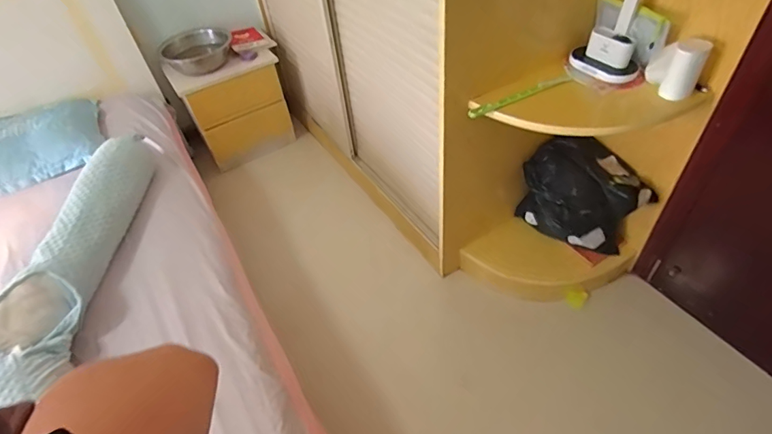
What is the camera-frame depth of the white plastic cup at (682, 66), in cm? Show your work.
Edge pixels: (698, 37), (670, 101)
Physical span across the view ≈ 17.1 cm
Span in the image = sqrt((698 - 670)^2 + (101 - 37)^2) = 70 px
Focal length ≈ 440 px
Distance = focal length * physical span / span in the image = 440 * 17.1 / 70 = 107.5 cm
